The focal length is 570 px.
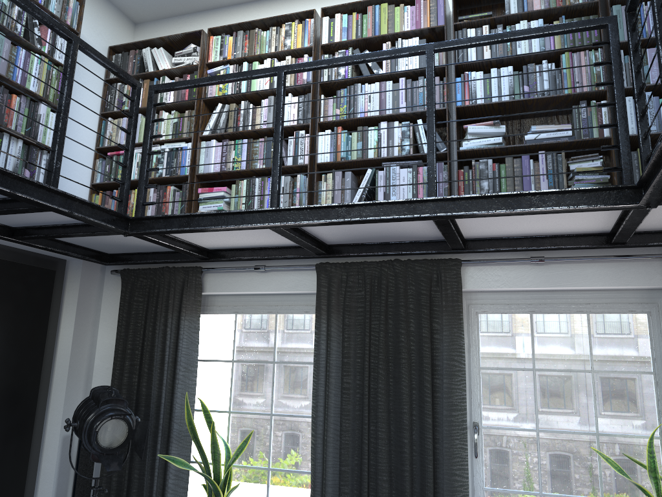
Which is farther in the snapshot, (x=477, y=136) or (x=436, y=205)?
(x=477, y=136)

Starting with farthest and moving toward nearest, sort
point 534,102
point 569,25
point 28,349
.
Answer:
point 28,349 > point 534,102 > point 569,25

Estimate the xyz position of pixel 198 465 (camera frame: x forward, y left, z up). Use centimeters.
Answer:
(396, 92, -166)

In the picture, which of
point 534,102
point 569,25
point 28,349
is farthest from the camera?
point 28,349

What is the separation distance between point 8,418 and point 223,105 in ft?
8.21

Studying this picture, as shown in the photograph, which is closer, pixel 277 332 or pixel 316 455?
pixel 316 455

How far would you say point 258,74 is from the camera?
325 centimetres

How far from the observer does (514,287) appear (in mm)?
3426

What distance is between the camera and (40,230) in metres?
3.51

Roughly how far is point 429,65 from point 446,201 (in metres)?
0.72

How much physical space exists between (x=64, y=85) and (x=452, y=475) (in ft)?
9.60

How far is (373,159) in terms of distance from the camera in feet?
11.8

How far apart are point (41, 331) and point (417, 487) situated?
2696mm

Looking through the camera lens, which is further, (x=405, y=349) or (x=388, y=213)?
(x=405, y=349)

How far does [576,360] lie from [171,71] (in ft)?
11.2

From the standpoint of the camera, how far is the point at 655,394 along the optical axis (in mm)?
3177

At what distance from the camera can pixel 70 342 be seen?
4.06m

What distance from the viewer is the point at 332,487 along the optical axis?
3390 millimetres

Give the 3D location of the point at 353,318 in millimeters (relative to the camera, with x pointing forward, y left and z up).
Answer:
(3597, -140, -581)

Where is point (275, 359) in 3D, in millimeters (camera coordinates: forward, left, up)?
(3946, 381, -922)

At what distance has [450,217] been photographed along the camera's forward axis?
8.95ft

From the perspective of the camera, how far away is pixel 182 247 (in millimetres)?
3802

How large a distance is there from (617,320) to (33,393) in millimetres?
3757
